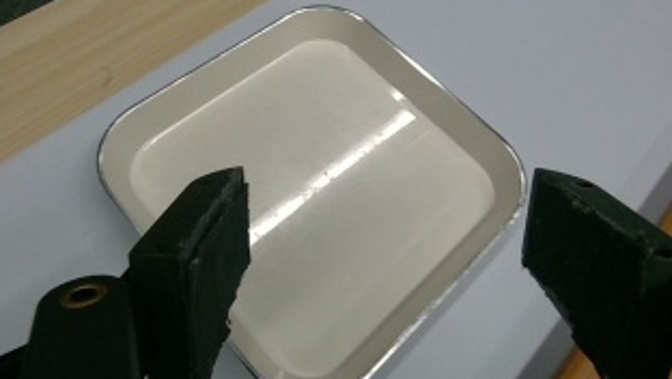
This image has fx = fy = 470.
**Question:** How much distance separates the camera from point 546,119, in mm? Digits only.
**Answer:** 257

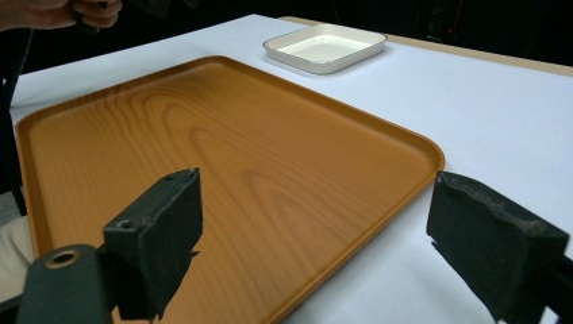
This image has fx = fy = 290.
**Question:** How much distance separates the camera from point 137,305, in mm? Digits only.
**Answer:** 65

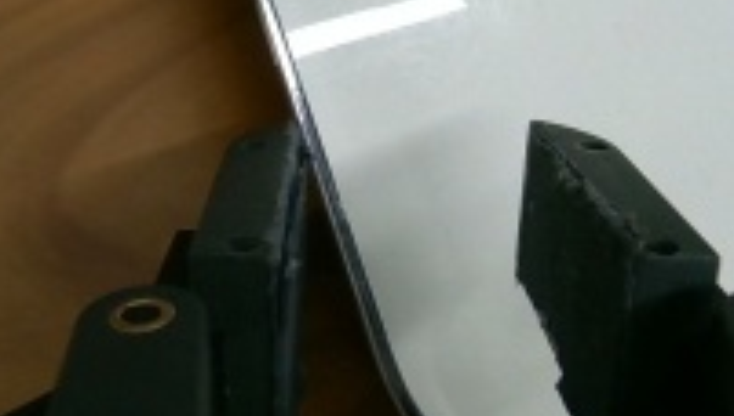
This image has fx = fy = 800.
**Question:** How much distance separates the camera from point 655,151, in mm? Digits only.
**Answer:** 159

